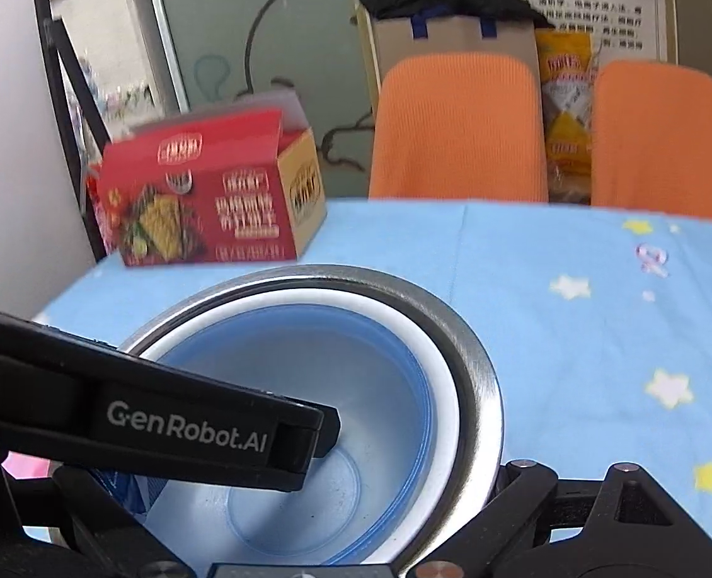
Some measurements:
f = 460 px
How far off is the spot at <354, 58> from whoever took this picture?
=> Approx. 1.370 m
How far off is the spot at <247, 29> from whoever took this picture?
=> Approx. 1.400 m
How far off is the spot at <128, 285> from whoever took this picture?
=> Approx. 0.479 m
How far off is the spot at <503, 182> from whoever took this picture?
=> Approx. 0.870 m
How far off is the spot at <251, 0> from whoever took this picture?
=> Approx. 1.338 m
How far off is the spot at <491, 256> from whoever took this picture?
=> Approx. 0.430 m
